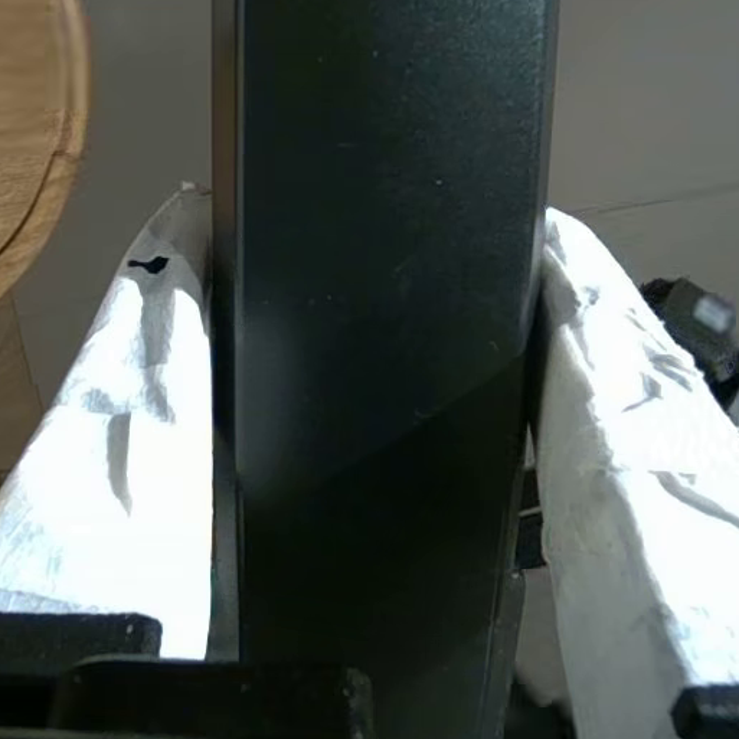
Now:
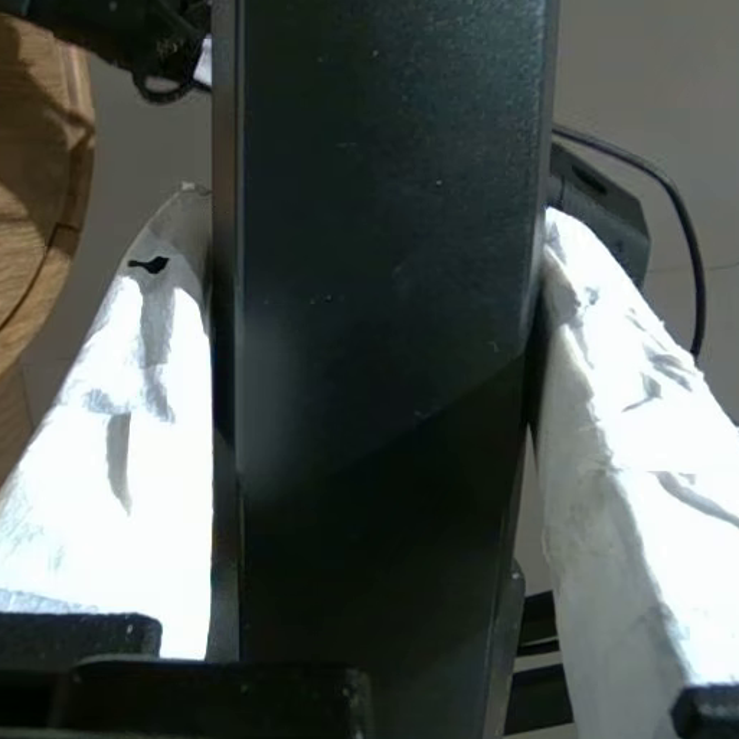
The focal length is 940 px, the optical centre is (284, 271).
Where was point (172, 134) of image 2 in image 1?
[161, 83]
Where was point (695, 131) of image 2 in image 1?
[674, 58]
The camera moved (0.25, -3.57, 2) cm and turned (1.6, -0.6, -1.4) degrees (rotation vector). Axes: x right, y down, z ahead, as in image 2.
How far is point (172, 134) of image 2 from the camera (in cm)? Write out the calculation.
Match in image 1: (161, 83)
Lens distortion: small
Corrected for the turn = (161, 83) rotated by (-1.6, 0.6, 1.4) degrees = (176, 108)
Parallax in y = 108 - 134 = -26 px
Pixels from centre = 108 - 271 = -163 px
Depth = (focal length * move down - pixels from centre * move ahead) / parallax = (940 * (-3.57) - (-163) * 2) / (-26) = (-3355.8 - (-326)) / (-26) = -3029.8 / (-26) = 116.5 cm
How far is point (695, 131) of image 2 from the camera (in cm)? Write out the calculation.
Match in image 1: (674, 58)
Lens distortion: small
Corrected for the turn = (674, 58) rotated by (-1.6, 0.6, 1.4) degrees = (688, 94)
Parallax in y = 94 - 131 = -37 px
Pixels from centre = 94 - 271 = -177 px
Depth = (focal length * move down - pixels from centre * move ahead) / parallax = (940 * (-3.57) - (-177) * 2) / (-37) = (-3355.8 - (-354)) / (-37) = -3001.8 / (-37) = 81.1 cm
